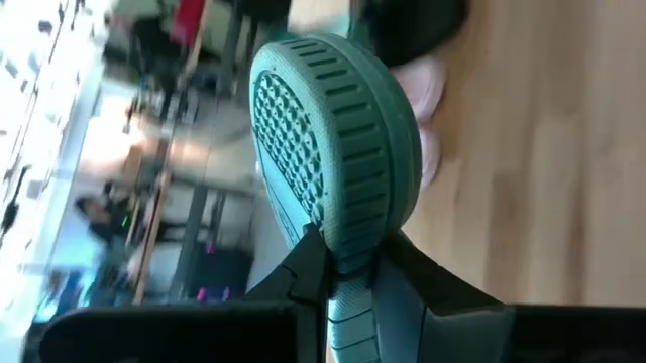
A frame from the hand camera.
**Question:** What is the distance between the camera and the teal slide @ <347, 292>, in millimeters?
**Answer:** 99 mm

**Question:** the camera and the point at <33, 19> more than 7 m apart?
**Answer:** no

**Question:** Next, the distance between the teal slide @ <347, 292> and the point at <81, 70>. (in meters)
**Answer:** 4.561 m

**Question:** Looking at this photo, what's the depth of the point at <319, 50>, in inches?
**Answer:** 3.6 in

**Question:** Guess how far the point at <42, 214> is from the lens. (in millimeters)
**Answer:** 3344 mm

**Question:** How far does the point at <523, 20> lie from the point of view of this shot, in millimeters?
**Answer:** 382 mm

